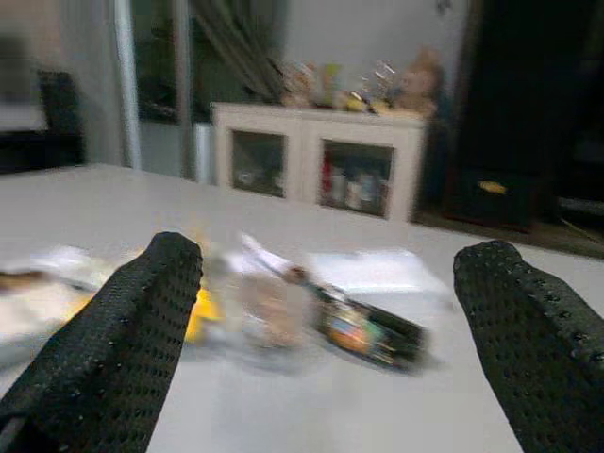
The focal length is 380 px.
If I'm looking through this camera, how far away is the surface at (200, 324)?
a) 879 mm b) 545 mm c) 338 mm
c
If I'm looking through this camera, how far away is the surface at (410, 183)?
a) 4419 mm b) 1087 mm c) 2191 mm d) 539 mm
b
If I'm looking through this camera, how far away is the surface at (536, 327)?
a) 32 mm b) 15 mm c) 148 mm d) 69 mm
d
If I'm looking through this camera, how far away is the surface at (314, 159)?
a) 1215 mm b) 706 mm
a
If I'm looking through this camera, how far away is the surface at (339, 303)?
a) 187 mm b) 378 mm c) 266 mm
b
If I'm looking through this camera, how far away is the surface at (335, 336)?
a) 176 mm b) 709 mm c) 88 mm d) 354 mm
d
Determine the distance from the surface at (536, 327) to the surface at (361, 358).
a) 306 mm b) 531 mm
a
